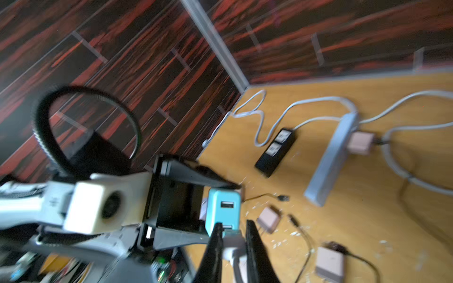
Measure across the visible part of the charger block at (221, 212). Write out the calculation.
Actual size ≈ 3.6 cm
Edge pixels: (205, 211), (240, 214)
Size in pixels = √((240 − 205)² + (214 − 211)²) = 35 px
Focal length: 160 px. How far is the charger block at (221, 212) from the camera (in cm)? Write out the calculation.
Distance from the camera = focal length × actual size ÷ size in pixels = 160 × 3.6 ÷ 35 = 16.5 cm
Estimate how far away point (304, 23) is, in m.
0.49
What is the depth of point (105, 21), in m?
0.56
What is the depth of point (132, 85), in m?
0.64
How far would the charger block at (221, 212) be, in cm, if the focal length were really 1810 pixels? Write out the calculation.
Distance from the camera = focal length × actual size ÷ size in pixels = 1810 × 3.6 ÷ 35 = 186.2 cm
